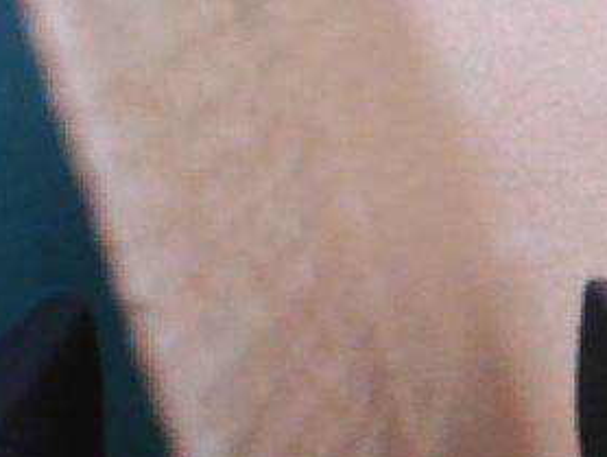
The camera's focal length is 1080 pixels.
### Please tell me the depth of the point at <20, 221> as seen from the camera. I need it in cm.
About 17.7 centimetres

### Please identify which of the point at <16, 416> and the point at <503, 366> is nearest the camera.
The point at <16, 416>

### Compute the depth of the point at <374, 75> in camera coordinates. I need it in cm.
About 17.0 centimetres

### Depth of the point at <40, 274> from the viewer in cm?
About 17.8 centimetres

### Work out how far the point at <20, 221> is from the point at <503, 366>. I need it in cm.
About 8.2 centimetres

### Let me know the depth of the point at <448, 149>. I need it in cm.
About 17.4 centimetres

